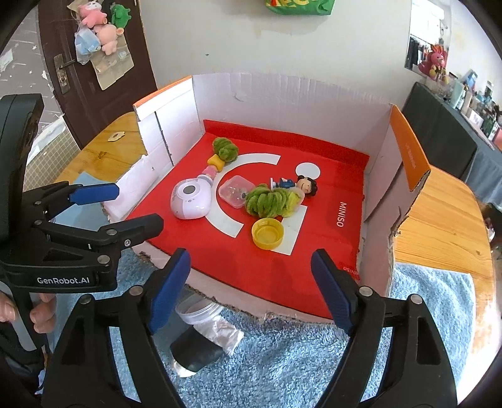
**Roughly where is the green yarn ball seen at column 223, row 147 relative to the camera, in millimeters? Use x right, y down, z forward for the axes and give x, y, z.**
[-33, -67, 240]

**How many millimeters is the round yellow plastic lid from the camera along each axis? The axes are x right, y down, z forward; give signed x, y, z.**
[17, 30, 182]

